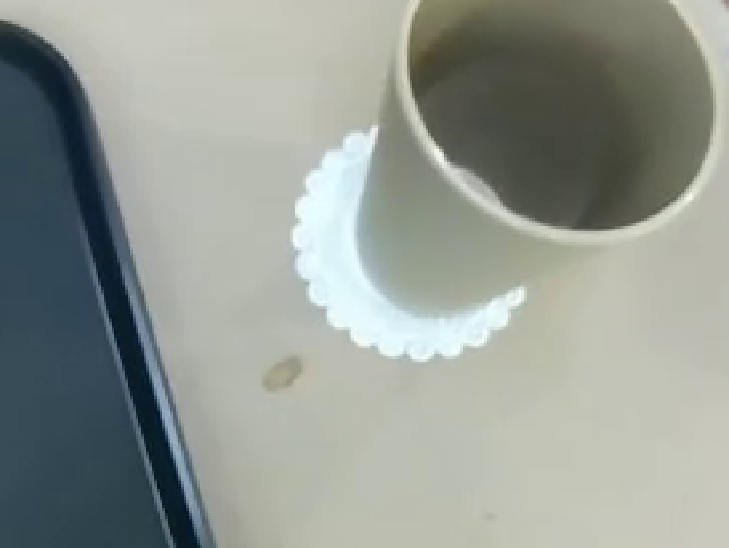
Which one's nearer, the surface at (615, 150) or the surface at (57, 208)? surface at (615, 150)
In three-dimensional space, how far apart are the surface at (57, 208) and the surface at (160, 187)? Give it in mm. 41
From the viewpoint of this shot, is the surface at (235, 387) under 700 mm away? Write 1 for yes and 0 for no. 1
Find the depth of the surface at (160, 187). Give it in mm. 373
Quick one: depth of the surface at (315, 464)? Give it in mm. 356
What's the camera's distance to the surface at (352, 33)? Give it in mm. 398
